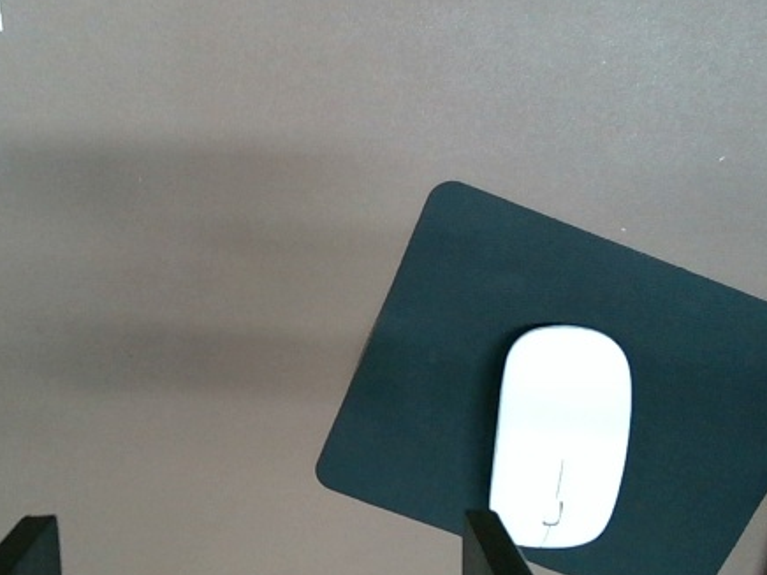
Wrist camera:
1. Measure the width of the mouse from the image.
2.1 inches
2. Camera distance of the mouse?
10.8 inches
